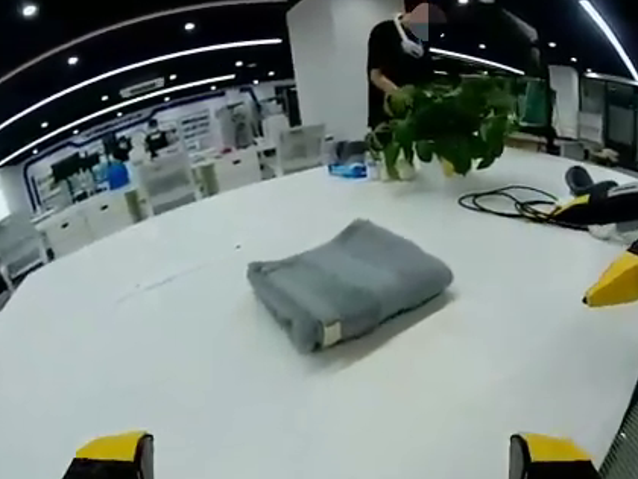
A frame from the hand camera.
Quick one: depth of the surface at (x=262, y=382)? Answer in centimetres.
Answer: 26.9 cm
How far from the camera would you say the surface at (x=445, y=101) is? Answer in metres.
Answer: 0.662 m
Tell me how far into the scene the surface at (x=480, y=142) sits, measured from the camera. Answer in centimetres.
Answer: 63.2 cm
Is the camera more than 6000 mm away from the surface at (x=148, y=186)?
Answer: no
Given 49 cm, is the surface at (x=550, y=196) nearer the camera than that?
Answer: no
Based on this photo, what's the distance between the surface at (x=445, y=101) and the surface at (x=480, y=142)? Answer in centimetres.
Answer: 12.7 cm
